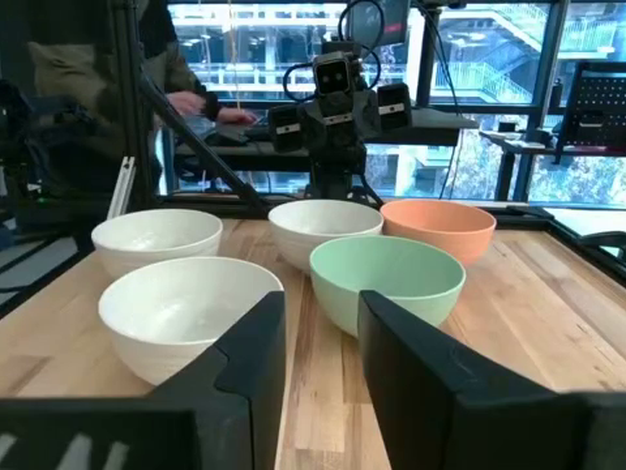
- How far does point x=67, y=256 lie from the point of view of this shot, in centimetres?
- About 62.5cm
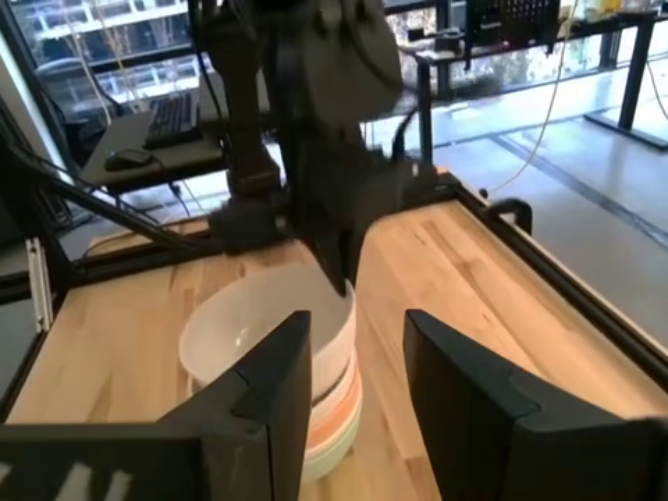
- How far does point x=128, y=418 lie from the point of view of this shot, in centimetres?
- About 53.0cm
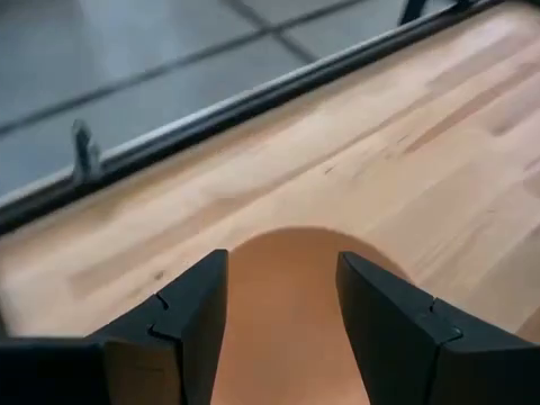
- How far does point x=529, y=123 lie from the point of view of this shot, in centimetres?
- About 44.7cm
